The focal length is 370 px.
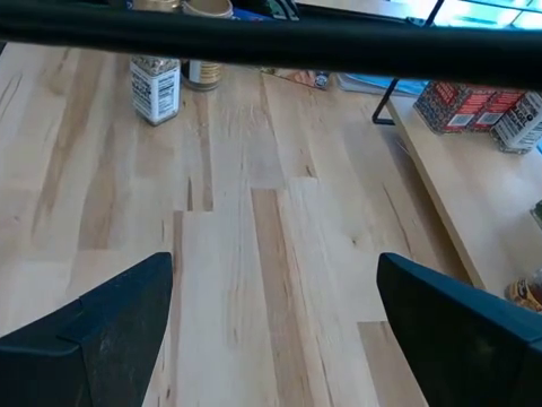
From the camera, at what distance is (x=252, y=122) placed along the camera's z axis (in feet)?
1.620

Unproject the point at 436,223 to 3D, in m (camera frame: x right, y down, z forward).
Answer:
(0.202, 0.024, 0.462)

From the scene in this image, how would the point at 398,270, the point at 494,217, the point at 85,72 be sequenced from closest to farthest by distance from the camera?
the point at 398,270
the point at 494,217
the point at 85,72

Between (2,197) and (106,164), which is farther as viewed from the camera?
(106,164)

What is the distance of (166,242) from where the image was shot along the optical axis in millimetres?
357

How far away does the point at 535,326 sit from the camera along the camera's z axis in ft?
0.217

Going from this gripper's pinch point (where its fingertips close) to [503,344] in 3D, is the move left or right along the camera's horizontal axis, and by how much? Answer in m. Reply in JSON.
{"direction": "right", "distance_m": 0.037}

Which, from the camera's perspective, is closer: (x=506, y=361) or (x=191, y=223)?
(x=506, y=361)

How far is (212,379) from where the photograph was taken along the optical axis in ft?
0.970

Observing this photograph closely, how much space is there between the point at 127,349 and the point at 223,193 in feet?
1.122

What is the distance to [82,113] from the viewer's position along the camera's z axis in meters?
0.431

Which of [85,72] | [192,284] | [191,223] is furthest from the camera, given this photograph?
[85,72]

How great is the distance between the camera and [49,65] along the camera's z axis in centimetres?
46.7

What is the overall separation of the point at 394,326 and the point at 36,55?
565 mm

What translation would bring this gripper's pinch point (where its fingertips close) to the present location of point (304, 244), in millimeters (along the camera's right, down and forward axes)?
(33, 25, 287)

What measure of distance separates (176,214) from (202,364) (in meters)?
0.153

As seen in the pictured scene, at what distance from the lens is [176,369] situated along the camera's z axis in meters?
0.293

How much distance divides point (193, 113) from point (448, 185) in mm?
327

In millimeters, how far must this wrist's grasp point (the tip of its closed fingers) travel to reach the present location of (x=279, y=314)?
249

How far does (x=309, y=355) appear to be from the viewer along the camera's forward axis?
1.074ft

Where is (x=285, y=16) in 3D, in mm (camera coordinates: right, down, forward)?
(24, -334, 656)

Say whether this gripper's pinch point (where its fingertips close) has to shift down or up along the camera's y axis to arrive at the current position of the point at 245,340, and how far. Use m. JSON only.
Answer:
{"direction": "down", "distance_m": 0.102}

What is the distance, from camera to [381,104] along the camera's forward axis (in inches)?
21.06

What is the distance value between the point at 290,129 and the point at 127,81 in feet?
0.763

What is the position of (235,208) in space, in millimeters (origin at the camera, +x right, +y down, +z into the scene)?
(-40, 6, 403)

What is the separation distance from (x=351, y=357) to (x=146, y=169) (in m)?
0.288

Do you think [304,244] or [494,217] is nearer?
[304,244]
